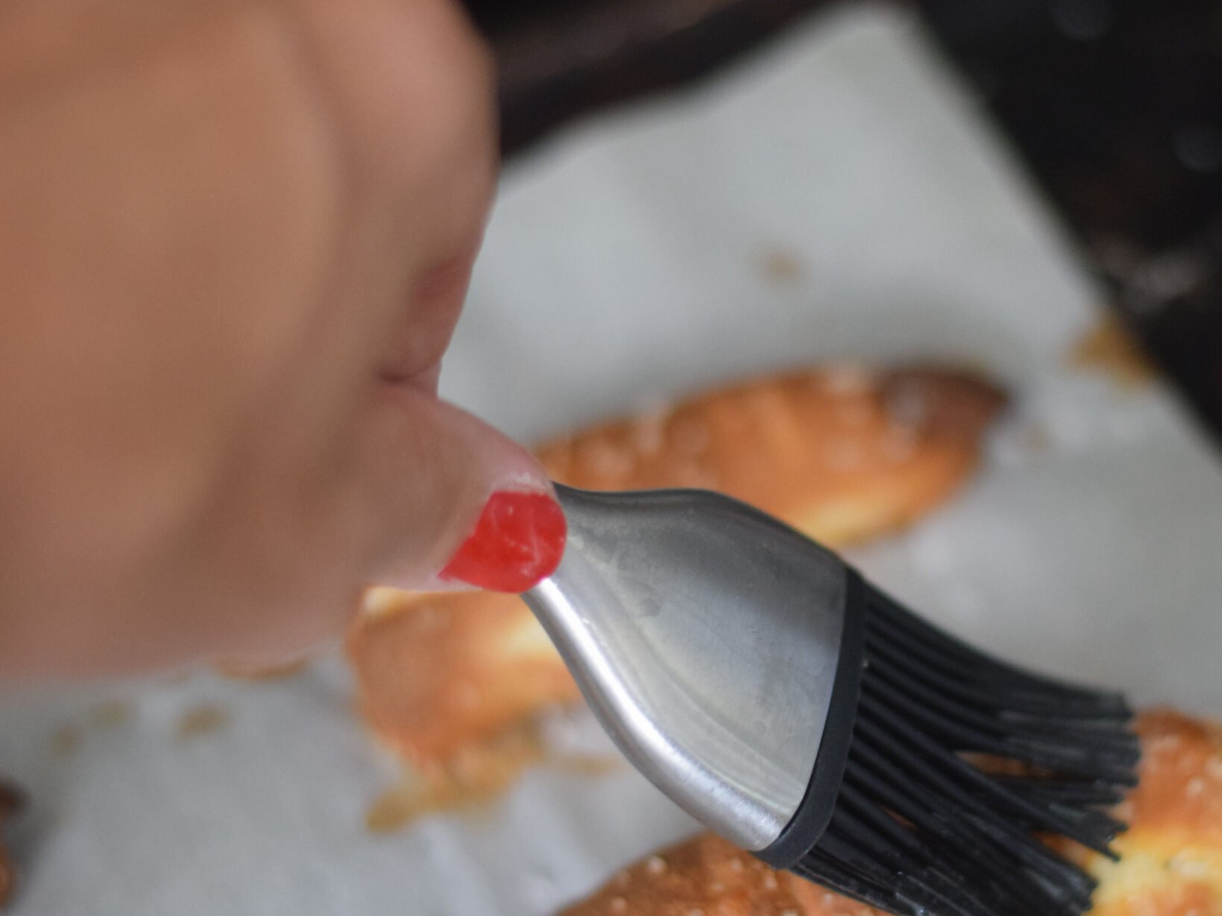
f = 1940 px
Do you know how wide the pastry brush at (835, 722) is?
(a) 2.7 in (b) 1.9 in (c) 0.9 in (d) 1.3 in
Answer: d
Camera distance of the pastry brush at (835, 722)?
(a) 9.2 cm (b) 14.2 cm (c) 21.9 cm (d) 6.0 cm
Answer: c
